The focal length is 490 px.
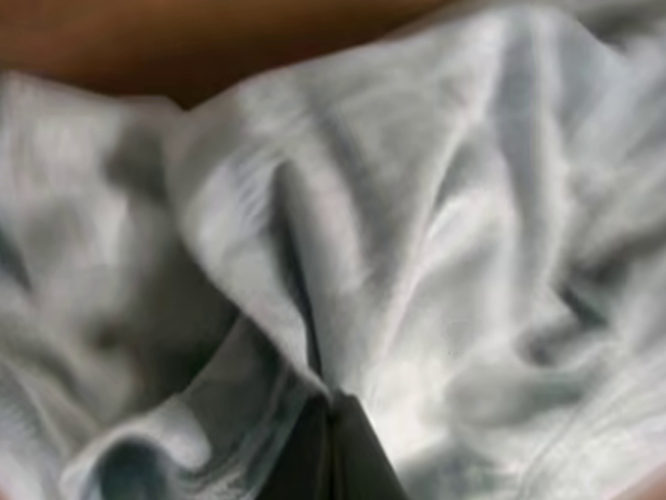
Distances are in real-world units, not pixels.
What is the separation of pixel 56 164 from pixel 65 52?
2.7cm

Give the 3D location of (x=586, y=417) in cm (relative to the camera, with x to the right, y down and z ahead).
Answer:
(9.6, 6.4, 18.5)

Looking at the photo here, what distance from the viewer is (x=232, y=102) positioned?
121 millimetres

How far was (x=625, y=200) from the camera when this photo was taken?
6.65 inches

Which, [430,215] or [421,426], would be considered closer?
[430,215]

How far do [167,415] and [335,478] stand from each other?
87mm

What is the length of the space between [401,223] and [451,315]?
4.2 centimetres

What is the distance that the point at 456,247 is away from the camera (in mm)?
151

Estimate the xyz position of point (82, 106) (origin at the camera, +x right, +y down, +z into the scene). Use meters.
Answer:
(-0.061, -0.035, 0.119)

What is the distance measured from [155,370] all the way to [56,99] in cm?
7.6

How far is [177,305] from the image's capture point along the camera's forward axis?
13.8 centimetres

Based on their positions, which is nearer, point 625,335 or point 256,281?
point 256,281

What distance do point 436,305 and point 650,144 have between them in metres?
0.093

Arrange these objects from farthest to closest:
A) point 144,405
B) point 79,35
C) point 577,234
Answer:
point 577,234 > point 144,405 > point 79,35

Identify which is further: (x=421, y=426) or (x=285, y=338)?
(x=421, y=426)

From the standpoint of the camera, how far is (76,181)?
123 millimetres

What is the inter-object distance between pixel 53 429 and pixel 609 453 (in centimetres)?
20.3

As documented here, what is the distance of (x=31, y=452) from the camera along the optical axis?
139mm

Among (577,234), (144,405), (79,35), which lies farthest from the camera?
(577,234)

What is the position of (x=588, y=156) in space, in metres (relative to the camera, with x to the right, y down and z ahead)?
(0.084, -0.031, 0.160)

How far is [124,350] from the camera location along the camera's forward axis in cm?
13.8

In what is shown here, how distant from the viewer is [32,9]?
11.4 cm

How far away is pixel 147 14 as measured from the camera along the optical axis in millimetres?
119
